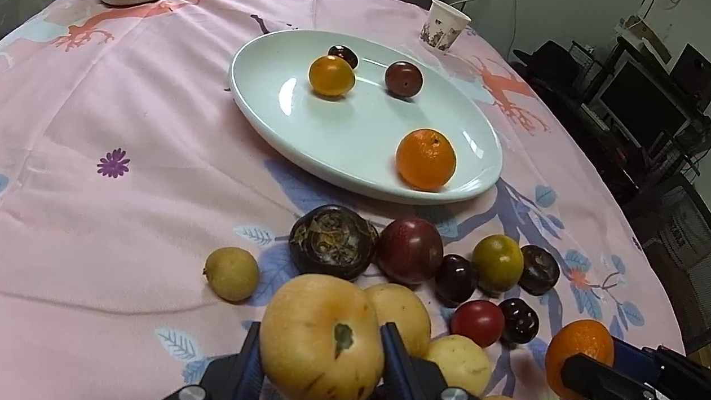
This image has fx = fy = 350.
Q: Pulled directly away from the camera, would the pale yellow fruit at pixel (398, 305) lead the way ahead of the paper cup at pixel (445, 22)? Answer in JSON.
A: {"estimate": "no"}
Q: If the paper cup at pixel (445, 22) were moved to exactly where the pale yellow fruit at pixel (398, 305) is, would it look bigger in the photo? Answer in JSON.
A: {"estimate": "yes"}
